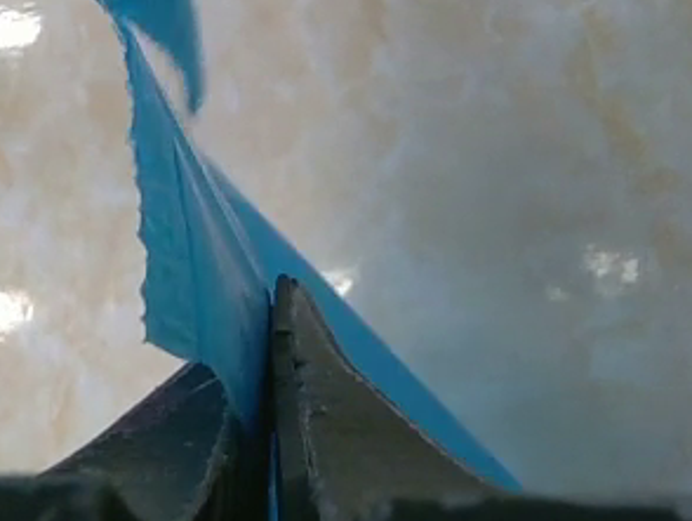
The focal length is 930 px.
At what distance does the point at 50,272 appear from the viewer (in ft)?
1.057

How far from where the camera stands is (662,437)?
257mm

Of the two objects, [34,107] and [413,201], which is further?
[34,107]

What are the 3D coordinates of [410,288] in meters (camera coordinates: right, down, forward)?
(0.019, 0.008, 0.282)

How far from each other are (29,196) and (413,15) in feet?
0.497

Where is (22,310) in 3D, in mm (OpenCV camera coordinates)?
(-115, 17, 324)

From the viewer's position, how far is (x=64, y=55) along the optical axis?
32.9 centimetres

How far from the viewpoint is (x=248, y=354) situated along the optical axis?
0.111 meters

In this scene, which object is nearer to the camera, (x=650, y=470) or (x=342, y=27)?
(x=650, y=470)

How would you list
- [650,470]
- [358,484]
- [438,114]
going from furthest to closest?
[438,114] → [650,470] → [358,484]

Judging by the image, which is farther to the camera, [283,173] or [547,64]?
[283,173]

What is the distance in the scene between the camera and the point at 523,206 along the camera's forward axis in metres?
0.274

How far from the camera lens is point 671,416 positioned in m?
0.257

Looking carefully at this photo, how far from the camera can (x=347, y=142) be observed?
29.2 cm

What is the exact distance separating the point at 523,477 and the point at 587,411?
0.085 feet

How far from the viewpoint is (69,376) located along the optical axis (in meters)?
0.316

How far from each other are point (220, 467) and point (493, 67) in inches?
8.69

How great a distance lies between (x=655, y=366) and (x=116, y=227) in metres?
0.177

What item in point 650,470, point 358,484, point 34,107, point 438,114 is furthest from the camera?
point 34,107

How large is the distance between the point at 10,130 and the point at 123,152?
1.99 inches

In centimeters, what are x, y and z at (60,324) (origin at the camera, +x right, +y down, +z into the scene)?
(-9.9, 2.2, 31.8)

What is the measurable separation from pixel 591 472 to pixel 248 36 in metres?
0.173

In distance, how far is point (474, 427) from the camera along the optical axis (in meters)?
0.273
